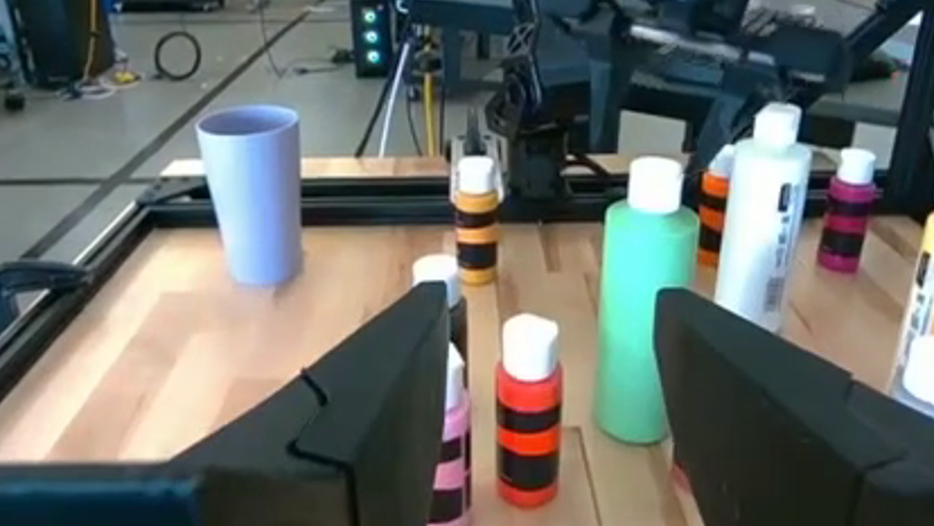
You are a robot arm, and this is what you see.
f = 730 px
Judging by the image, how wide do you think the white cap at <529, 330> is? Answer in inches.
1.1 inches.
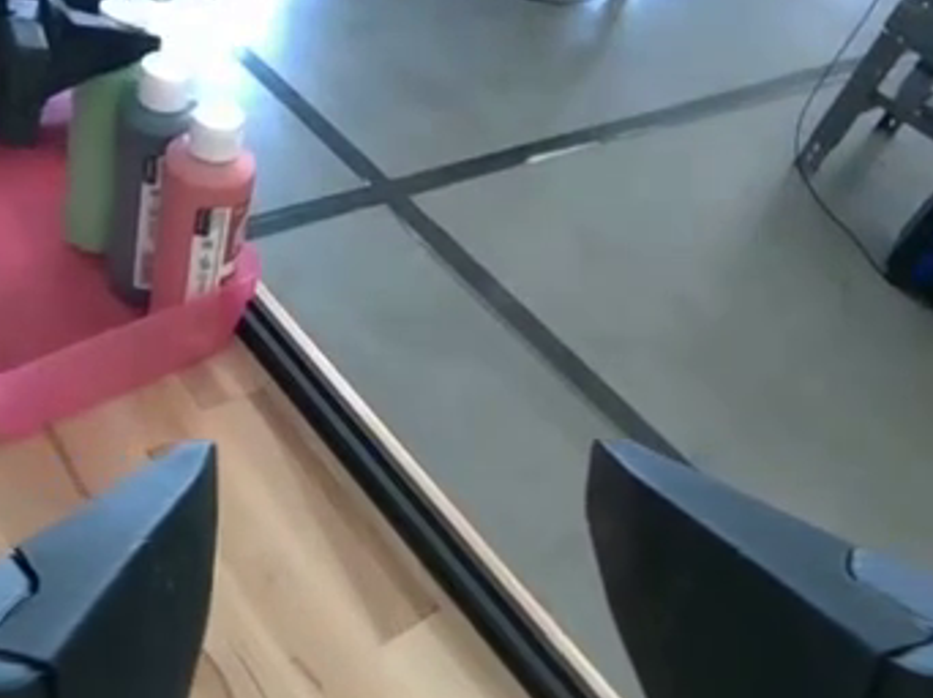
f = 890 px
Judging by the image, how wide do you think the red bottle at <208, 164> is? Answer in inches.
1.8 inches.
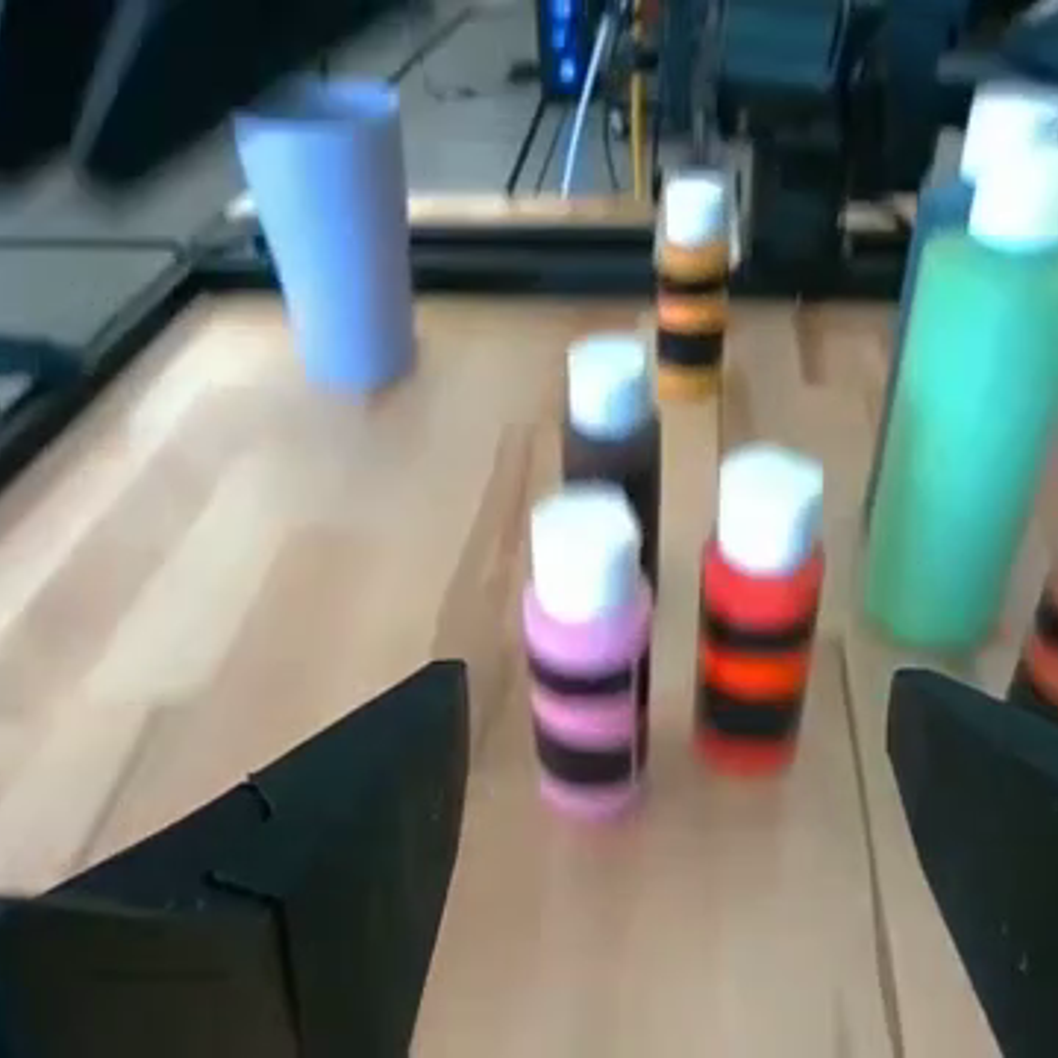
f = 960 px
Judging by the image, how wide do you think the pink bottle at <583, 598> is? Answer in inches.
1.2 inches.
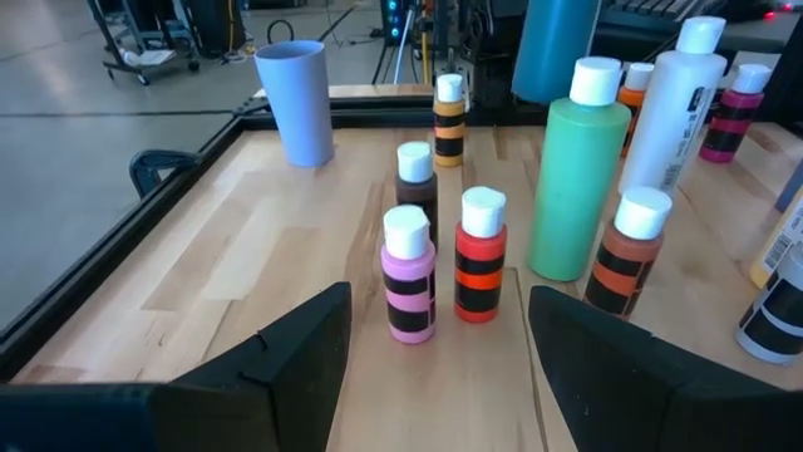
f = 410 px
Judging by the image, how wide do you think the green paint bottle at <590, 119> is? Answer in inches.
1.9 inches.
